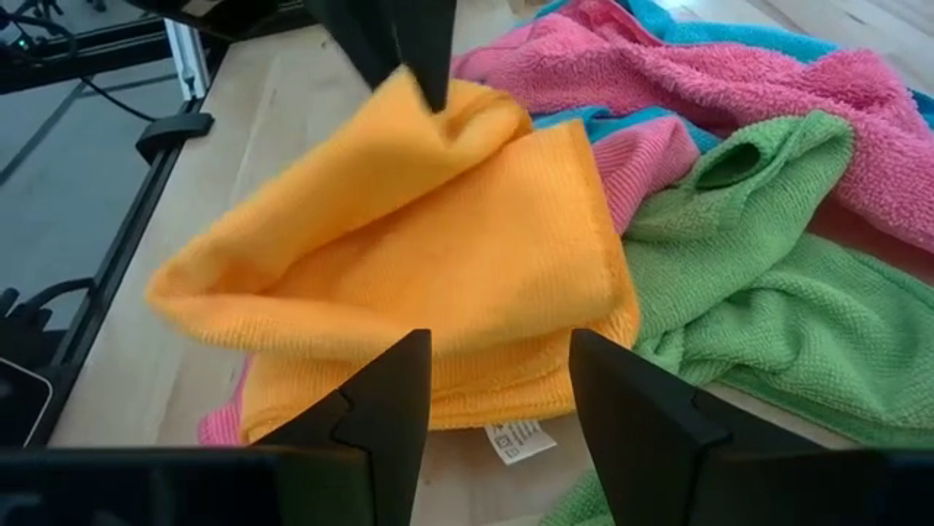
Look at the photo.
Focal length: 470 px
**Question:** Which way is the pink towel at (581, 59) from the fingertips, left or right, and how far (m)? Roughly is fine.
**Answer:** It's 0.06 m right.

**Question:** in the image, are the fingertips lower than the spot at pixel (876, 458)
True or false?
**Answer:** False.

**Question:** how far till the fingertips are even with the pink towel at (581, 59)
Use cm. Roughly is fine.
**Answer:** 20 cm.

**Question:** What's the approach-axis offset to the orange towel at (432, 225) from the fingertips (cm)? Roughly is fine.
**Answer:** 7 cm ahead.

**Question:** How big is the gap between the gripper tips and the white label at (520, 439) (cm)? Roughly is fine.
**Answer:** The fingertips are 9 cm from the white label at (520, 439).

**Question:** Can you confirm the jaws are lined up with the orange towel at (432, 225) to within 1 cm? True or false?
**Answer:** false

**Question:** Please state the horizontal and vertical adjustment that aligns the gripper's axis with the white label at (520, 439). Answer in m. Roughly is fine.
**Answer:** In the gripper frame, pointing the fingers straight at the white label at (520, 439) calls for a shift of 0.01 m right and 0.07 m down.

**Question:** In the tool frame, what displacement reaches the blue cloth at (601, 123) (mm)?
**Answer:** The TCP reaches the blue cloth at (601, 123) after a tool-frame translation of 60 mm right, 39 mm up and 156 mm forward.

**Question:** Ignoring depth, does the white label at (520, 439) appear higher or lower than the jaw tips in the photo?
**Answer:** The white label at (520, 439) is lower in the photo.

